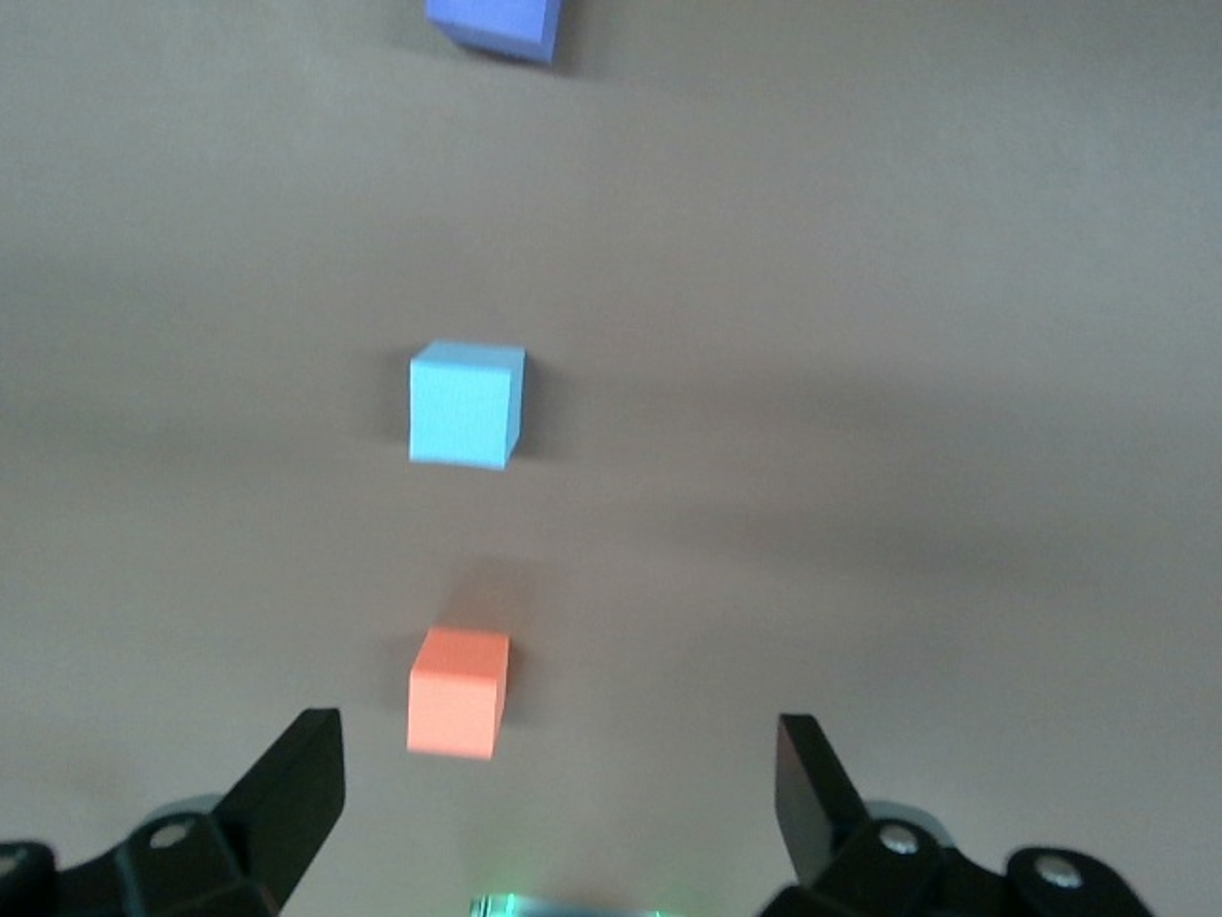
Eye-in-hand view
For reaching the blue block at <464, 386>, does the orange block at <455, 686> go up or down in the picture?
Up.
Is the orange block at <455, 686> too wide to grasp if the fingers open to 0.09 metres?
No.
